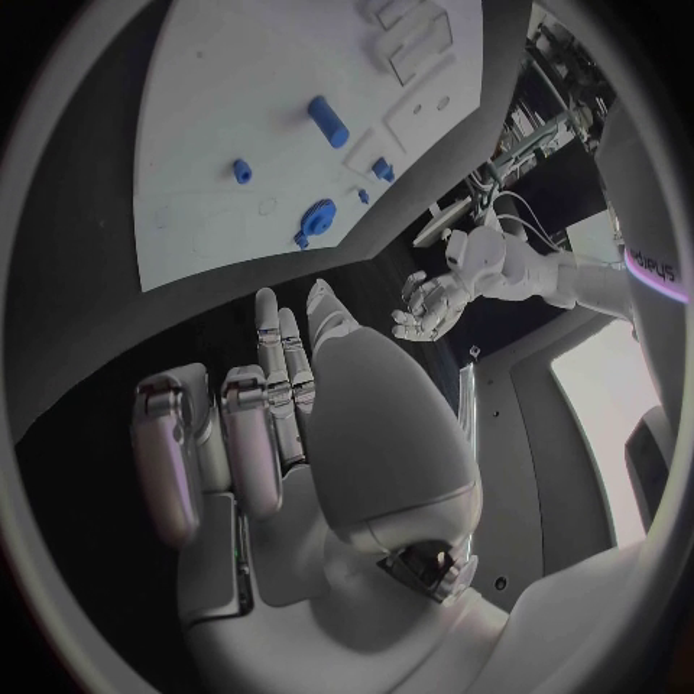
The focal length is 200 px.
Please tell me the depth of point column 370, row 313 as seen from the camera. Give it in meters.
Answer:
It's 1.338 m away.
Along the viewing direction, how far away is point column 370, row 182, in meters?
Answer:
0.277 m, roughly.
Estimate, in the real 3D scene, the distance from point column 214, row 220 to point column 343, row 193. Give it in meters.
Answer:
My estimate is 0.193 m.
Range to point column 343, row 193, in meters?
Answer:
0.265 m.
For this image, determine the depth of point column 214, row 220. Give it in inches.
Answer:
6.0 in.
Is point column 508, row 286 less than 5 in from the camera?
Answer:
Nope
